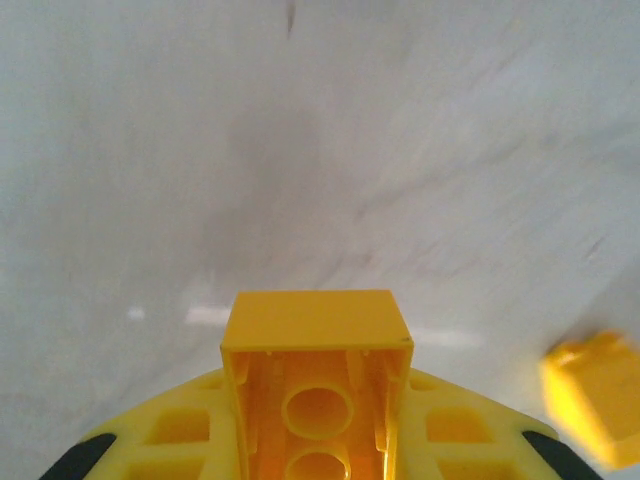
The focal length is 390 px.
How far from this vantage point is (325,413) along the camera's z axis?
0.236 feet

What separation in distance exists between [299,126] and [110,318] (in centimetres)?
9.3

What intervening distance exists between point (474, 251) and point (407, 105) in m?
0.06

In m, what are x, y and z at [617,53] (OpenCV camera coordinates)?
(0.103, -0.064, 0.132)

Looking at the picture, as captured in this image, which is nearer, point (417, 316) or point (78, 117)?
point (78, 117)

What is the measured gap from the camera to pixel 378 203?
5.38 inches

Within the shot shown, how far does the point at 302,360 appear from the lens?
0.07 m

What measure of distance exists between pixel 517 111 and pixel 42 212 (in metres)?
0.16

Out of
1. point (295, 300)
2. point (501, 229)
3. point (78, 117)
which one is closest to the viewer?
point (295, 300)

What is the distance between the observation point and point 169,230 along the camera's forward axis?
0.433 ft

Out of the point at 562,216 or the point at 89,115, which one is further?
the point at 562,216

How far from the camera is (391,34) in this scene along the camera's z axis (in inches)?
4.89

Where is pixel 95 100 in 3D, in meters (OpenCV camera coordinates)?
(-0.068, -0.044, 0.121)

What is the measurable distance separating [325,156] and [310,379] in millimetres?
81

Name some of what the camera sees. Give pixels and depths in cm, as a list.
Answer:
- held yellow brick (315, 345): 6.2 cm

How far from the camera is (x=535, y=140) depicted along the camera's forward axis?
13.7 centimetres

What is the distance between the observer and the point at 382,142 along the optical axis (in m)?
0.13

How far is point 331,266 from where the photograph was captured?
140mm
